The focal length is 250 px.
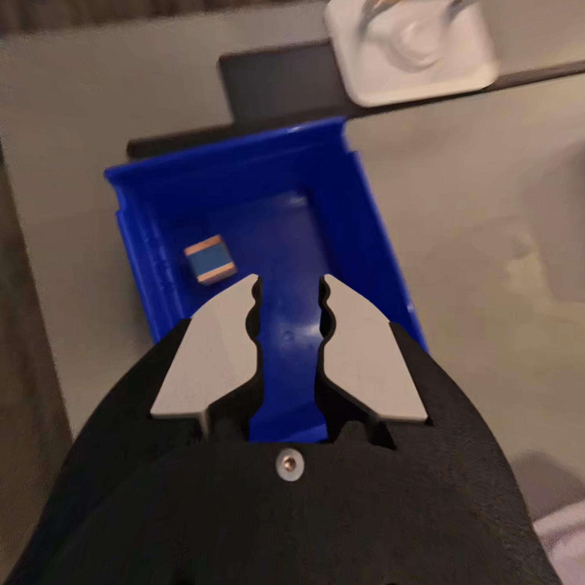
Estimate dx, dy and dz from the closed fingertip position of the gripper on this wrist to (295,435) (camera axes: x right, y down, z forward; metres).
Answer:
(0.004, 0.156, 0.109)

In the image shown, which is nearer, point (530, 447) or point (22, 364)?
point (530, 447)

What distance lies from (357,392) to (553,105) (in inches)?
22.72

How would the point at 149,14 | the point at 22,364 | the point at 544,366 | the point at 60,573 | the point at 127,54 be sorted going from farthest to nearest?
the point at 149,14, the point at 22,364, the point at 544,366, the point at 127,54, the point at 60,573

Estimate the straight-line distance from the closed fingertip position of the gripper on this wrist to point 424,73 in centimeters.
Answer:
41.4

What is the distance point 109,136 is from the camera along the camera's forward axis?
300mm

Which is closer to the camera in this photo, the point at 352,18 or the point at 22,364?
the point at 352,18

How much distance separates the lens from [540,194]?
0.36 m

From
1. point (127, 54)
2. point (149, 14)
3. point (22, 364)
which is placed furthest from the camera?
point (149, 14)

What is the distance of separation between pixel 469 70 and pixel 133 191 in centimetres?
48.6

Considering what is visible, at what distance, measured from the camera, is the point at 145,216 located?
237 millimetres

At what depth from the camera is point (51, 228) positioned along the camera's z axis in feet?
0.93

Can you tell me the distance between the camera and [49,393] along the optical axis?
0.92 meters

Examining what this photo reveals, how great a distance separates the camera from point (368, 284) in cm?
26.5

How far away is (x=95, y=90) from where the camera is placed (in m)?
0.30

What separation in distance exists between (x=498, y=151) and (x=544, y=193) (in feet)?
0.30

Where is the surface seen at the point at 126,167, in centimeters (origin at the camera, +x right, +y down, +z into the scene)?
(-13.4, -10.1, 19.8)

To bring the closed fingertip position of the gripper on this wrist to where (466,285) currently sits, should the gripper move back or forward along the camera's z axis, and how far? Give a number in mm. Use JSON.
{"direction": "forward", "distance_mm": 190}

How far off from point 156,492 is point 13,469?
143.3 centimetres

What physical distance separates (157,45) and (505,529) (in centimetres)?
49.9

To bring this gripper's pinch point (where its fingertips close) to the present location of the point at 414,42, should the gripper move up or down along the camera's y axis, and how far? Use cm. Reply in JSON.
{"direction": "up", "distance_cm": 34.2}

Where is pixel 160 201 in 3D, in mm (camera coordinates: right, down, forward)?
(-135, -94, 252)

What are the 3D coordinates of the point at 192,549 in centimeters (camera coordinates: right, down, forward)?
(-1.6, 4.1, 3.9)

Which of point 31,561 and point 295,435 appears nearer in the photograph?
point 31,561

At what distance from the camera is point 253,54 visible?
330 millimetres

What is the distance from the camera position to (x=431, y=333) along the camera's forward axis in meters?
0.32

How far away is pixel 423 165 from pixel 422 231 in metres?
0.10
